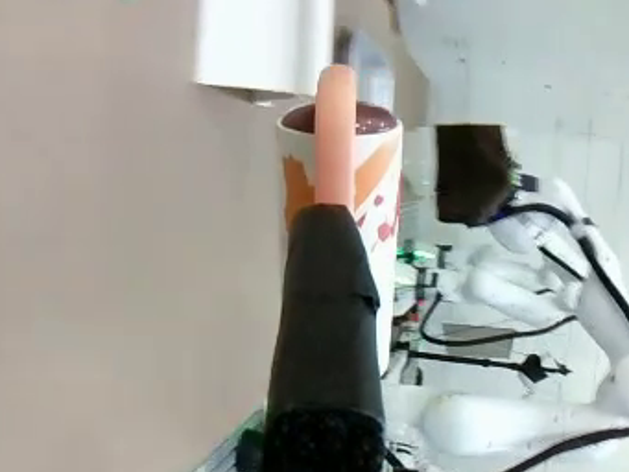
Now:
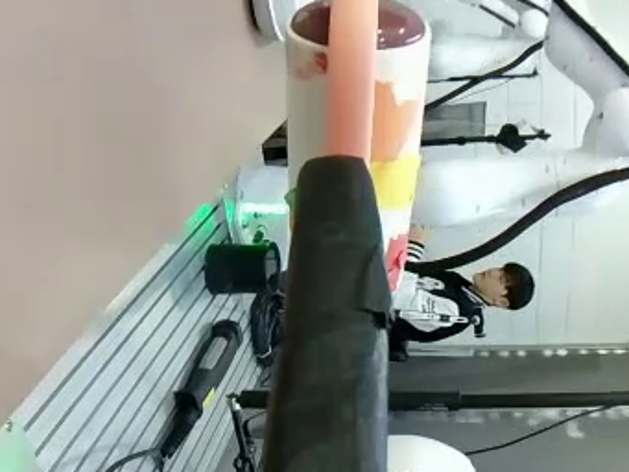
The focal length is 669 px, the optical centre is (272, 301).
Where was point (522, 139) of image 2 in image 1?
[544, 371]
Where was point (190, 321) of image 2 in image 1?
out of view
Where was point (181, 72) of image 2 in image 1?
[267, 297]
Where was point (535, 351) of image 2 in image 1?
out of view
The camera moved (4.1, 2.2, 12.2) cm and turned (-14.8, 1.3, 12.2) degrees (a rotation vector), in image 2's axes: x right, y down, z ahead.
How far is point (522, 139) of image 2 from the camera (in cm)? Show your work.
Same point in image 1: (544, 371)
Lens distortion: too large to triangulate
Estimated depth ~ 252.0 cm
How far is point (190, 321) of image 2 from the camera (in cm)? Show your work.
Same point in image 1: out of view, so can't triangulate
Estimated depth ~ 95.4 cm
